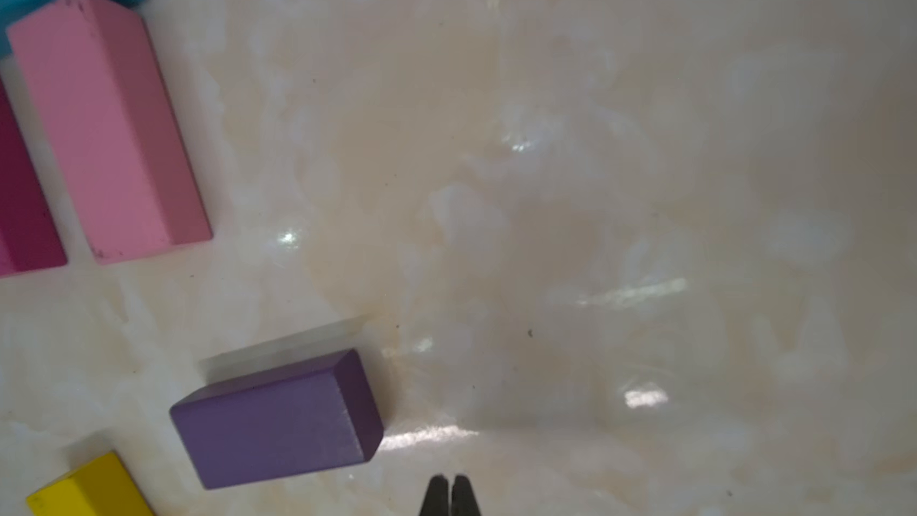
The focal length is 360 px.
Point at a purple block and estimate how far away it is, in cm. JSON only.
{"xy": [291, 420], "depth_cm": 10.5}
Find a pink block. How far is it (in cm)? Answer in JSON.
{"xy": [82, 47], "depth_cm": 9.1}
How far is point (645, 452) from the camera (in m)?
0.105
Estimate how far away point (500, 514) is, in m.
0.118
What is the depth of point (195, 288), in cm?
11.9
